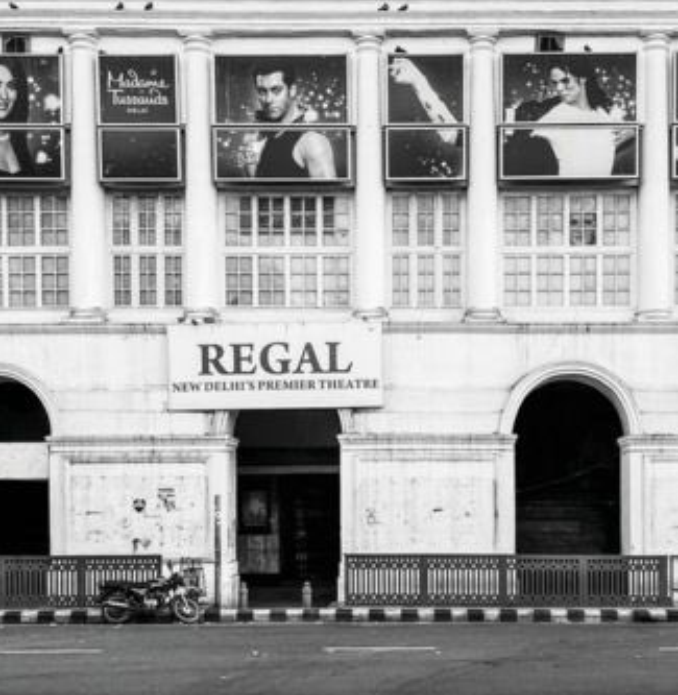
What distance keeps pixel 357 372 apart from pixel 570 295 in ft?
16.6

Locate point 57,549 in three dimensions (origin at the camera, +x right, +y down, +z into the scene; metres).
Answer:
(-5.91, 4.23, 29.56)

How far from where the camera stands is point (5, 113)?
2938cm

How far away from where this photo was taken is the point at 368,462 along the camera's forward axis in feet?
98.2

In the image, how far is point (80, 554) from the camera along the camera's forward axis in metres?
28.8

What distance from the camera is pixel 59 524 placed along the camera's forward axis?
97.5ft

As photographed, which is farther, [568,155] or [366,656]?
[568,155]

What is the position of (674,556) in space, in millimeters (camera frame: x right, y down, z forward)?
(6585, 4074, 27937)

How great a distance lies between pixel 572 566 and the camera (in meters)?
27.4

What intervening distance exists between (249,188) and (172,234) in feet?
6.44

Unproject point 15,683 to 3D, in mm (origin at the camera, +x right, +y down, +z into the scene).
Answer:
(-4498, 4656, 19700)

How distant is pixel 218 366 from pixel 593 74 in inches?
400

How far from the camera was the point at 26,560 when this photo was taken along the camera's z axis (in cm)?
2693

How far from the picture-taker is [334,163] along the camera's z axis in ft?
97.6

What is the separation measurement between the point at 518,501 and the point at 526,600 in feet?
19.5

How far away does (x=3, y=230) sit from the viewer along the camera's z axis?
30.0 meters

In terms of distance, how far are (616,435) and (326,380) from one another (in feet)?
26.6

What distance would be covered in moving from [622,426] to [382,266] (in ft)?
21.6

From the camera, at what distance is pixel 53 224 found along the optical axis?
30139mm

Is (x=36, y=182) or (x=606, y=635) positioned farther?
(x=36, y=182)
